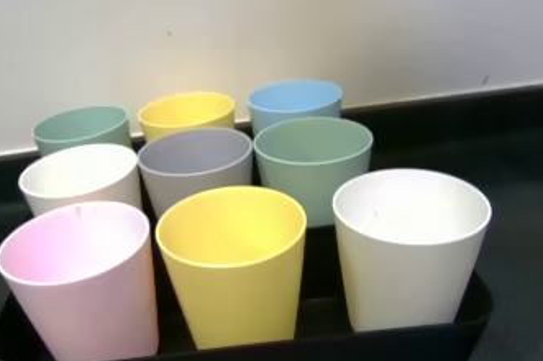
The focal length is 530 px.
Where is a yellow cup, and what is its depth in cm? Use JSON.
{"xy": [230, 232], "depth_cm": 29.4}
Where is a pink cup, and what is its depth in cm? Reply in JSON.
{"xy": [74, 258], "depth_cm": 29.2}
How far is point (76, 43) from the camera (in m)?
0.429
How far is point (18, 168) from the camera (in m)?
0.469
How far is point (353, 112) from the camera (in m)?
0.479
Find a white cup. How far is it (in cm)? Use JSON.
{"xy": [412, 214], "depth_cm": 28.6}
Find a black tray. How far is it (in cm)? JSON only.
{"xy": [332, 356], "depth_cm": 26.8}
